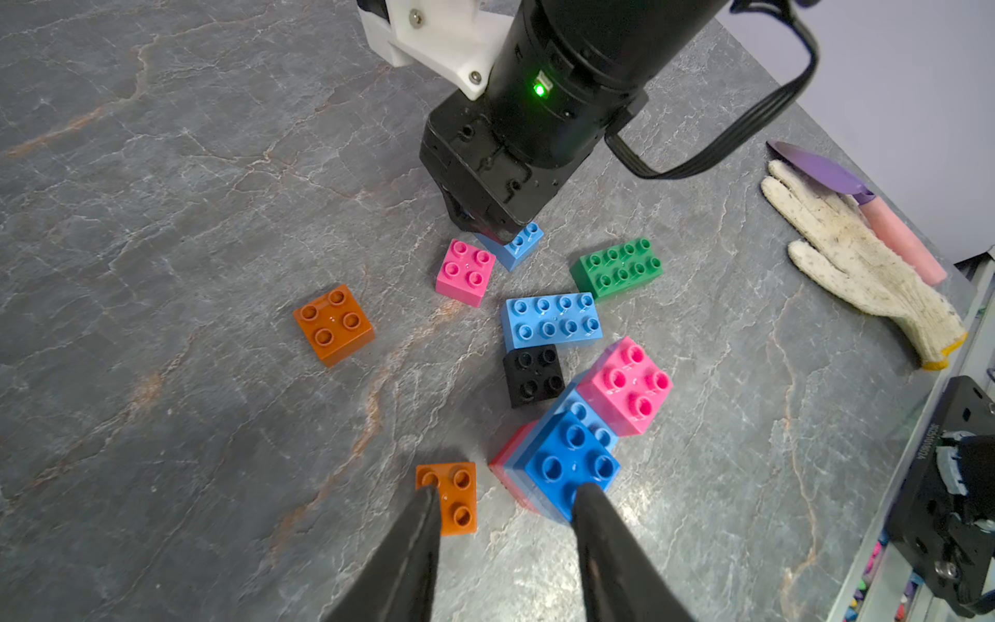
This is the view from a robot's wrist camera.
Prompt: Taking rightward in the camera view as positive, is the sideways position of the glove at pixel x=851, y=264 minus that of the gripper negative or positive? Format: JSON
Response: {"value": "positive"}

Prompt: Sweeping your eyes across the image from right to left, which do you reach first, the glove at pixel x=851, y=264 or the pink square at pixel x=461, y=281? Format: JSON
Response: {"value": "the glove"}

Prompt: With only the camera's flash lighting them and equally reflective surfaces, which should I tell someone will look dimmer, the glove at pixel x=851, y=264 or the light blue brick at pixel x=557, y=318? Format: JSON
Response: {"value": "the glove"}

